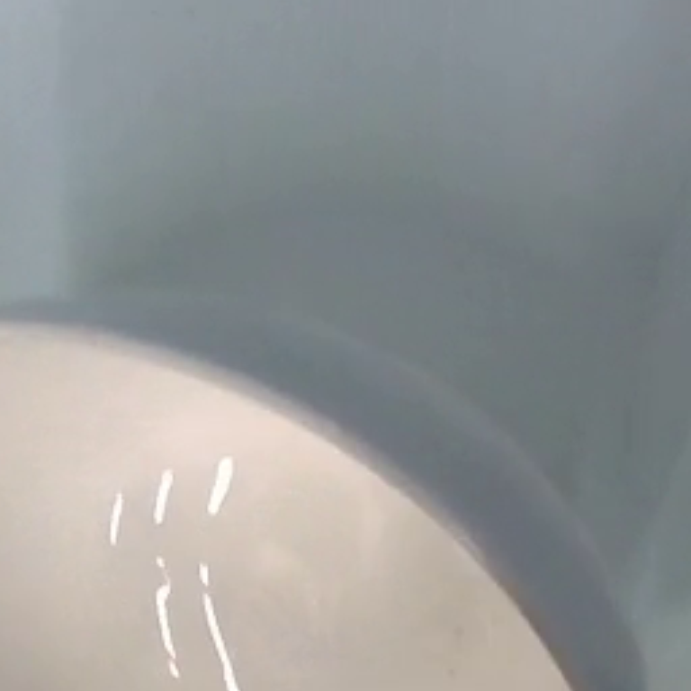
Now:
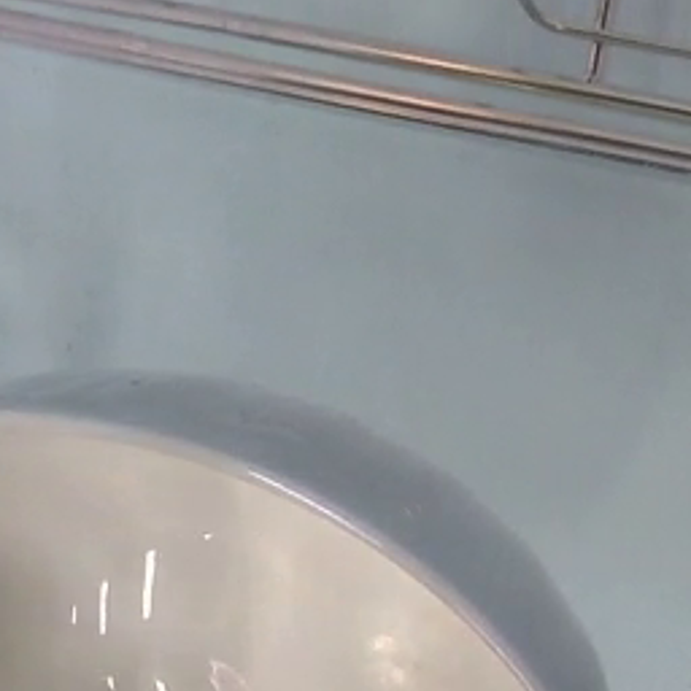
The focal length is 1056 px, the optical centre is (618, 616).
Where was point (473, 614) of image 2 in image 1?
moved
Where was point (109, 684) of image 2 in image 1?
moved
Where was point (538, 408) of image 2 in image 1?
[427, 226]
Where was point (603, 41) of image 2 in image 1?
out of view
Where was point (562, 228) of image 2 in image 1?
out of view
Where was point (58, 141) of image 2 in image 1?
out of view
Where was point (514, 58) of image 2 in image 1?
out of view
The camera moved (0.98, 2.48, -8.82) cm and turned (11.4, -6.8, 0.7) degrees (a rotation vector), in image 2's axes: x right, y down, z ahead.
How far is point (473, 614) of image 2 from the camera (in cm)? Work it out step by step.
Same point in image 1: it moved, so can't triangulate
Depth ≈ 11.0 cm
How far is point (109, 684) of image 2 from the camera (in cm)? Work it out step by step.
Same point in image 1: it moved, so can't triangulate
Depth ≈ 16.4 cm
